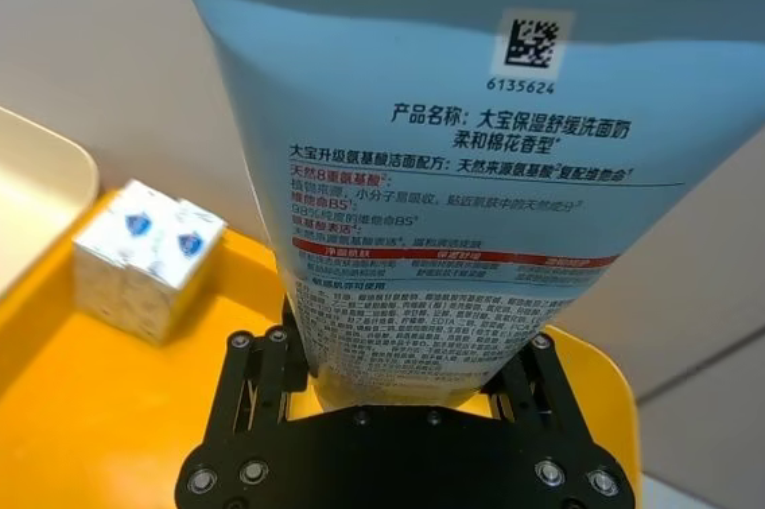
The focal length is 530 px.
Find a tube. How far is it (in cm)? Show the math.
Location: (459, 191)
Edges: (241, 138), (749, 138)
Span in the image = 749 - 241 = 508 px
Actual span ≈ 6.4 cm
Distance from the camera = focal length · actual span / span in the image = 530 · 6.4 / 508 = 6.7 cm
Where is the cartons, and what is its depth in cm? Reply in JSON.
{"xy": [143, 253], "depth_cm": 32.4}
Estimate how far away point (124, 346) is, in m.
0.384
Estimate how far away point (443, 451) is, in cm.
11.1
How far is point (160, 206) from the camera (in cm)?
35.1
